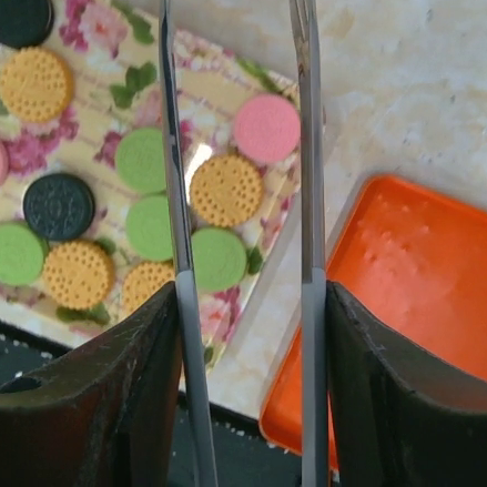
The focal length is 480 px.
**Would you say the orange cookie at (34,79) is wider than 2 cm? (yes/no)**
Yes

